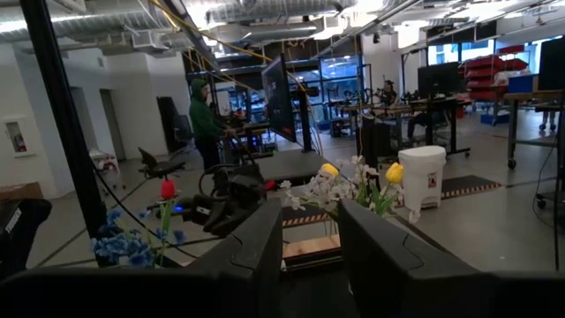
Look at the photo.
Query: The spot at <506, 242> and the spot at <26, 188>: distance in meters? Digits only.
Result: 6.13
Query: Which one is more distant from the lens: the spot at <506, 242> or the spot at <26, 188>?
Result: spot at <26, 188>
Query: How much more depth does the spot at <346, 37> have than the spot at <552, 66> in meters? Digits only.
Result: 3.21
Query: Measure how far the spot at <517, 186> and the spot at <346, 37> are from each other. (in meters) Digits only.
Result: 3.92
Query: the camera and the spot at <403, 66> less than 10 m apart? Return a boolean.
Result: true
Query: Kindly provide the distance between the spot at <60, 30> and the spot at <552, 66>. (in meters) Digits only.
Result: 5.94
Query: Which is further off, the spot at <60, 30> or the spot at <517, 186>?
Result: spot at <60, 30>
